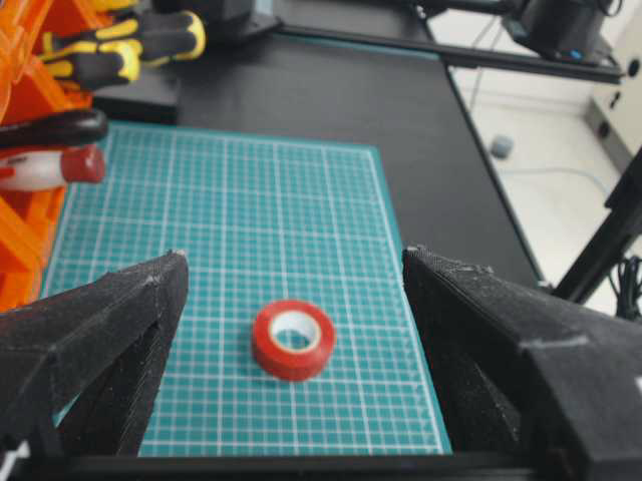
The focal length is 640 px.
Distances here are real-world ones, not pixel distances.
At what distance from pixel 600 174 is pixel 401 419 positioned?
1.883m

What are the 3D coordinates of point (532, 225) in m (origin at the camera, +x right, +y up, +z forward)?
(0.636, 0.031, 1.816)

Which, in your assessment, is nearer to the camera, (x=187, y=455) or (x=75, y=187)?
(x=187, y=455)

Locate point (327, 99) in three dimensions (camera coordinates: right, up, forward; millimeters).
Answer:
(21, 156, 728)

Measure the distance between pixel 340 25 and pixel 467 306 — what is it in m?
0.809

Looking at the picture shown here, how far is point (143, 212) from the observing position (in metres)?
0.541

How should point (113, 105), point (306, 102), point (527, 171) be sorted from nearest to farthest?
point (113, 105) → point (306, 102) → point (527, 171)

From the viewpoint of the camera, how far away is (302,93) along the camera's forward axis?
727 millimetres

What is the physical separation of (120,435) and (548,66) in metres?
0.868

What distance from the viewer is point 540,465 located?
92 millimetres

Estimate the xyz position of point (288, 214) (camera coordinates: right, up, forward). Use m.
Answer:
(-0.018, 0.020, 0.574)

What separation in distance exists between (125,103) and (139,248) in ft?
0.610

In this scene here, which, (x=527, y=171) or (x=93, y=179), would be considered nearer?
(x=93, y=179)

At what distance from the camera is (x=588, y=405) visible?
8.9 centimetres

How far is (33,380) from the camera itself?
3.47 inches

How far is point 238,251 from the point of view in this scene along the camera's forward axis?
530 millimetres

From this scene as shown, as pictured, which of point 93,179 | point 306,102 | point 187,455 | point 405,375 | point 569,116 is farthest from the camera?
point 569,116

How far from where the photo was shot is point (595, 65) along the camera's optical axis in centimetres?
87.4

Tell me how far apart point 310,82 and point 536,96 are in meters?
1.738

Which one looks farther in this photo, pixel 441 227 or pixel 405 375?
pixel 441 227

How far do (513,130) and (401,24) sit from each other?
1.385 metres

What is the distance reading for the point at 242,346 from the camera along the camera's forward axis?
46.2 centimetres

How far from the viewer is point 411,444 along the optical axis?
431mm
